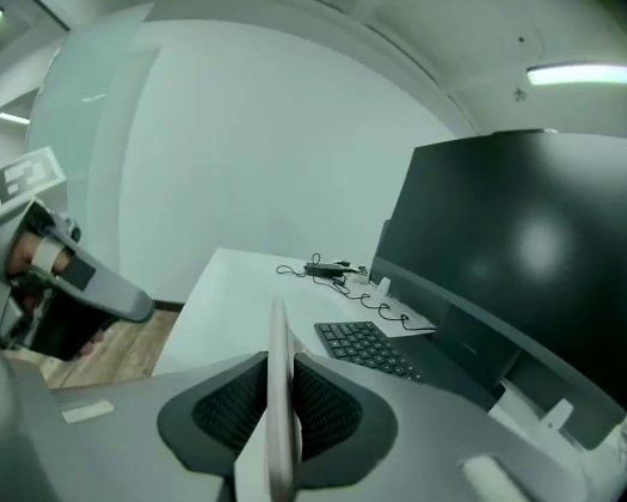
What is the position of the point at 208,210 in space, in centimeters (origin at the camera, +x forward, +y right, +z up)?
(110.6, -71.2, 29.0)

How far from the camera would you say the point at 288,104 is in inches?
44.54

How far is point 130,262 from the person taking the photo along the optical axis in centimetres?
95.9

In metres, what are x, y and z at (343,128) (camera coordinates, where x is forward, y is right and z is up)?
(1.294, 0.252, 0.955)

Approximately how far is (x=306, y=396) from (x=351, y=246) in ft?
4.783

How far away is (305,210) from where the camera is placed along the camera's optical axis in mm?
1323

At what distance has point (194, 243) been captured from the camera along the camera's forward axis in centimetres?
111.1

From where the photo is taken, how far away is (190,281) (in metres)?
1.145

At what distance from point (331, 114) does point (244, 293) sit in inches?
58.22

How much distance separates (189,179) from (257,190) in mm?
481

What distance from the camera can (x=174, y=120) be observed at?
895 mm

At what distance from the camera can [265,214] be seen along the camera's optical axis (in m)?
1.238

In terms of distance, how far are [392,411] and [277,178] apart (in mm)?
1328

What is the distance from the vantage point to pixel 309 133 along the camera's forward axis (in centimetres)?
122.4

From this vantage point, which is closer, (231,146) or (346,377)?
(346,377)

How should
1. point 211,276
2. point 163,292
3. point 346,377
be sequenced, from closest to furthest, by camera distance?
1. point 346,377
2. point 211,276
3. point 163,292

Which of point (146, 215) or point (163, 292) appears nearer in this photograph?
point (146, 215)

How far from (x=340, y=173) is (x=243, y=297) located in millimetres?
1274

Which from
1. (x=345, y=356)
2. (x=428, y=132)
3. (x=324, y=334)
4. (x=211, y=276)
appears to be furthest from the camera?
(x=428, y=132)

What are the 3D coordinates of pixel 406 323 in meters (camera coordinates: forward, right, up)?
(0.411, 0.236, -0.174)

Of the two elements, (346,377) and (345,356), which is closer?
(346,377)

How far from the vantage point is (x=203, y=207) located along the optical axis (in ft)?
3.580

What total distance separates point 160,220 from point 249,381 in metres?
1.418
